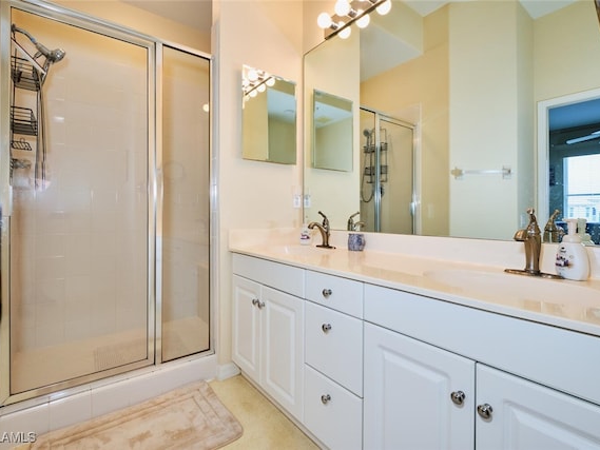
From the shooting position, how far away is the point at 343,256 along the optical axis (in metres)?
1.53

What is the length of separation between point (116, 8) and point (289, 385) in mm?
2850

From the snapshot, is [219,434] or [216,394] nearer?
[219,434]

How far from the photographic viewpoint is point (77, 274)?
2.15m

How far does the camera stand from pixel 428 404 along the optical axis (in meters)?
0.81

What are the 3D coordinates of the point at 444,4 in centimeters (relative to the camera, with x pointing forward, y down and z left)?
(148, -114, -75)

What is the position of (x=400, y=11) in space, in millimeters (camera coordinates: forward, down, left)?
(1660, -1238, -580)

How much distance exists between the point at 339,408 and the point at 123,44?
271cm

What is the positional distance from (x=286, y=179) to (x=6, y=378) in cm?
181

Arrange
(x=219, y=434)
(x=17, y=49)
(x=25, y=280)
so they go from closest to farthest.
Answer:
(x=219, y=434)
(x=17, y=49)
(x=25, y=280)

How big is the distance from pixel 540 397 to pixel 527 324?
0.16m

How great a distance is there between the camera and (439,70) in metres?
1.47

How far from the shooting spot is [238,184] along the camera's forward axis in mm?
1869

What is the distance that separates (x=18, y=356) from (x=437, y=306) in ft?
7.09

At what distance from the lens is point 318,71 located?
211 centimetres

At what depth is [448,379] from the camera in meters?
0.77

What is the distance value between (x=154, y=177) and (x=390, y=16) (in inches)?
68.6

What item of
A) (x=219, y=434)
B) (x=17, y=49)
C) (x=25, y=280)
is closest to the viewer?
(x=219, y=434)

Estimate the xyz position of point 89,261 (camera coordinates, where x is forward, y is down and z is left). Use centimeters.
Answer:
(219, 28, 160)

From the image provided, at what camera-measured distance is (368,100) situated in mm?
1793

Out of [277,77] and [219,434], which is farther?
[277,77]

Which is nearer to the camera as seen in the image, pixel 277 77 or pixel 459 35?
pixel 459 35

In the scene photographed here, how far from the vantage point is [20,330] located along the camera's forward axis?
184cm
